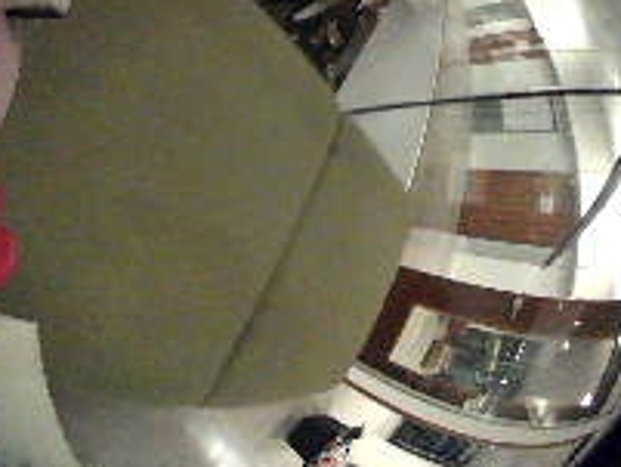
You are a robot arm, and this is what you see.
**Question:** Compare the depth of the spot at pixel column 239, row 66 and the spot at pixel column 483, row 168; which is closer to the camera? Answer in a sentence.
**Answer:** Looking at the spot at pixel column 239, row 66 and the spot at pixel column 483, row 168, what sits nearer the lens is the spot at pixel column 239, row 66.

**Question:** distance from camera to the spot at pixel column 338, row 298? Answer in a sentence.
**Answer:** The camera sees the spot at pixel column 338, row 298 at a depth of 0.628 metres.

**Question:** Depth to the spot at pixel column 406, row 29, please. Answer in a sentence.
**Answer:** The camera sees the spot at pixel column 406, row 29 at a depth of 2.867 metres.

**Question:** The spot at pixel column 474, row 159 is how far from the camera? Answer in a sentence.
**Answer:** In camera coordinates, the spot at pixel column 474, row 159 has a depth of 3.501 metres.

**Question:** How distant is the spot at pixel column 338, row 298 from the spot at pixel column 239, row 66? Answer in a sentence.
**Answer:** The direct distance between the spot at pixel column 239, row 66 and the spot at pixel column 338, row 298 works out to 0.576 metres.

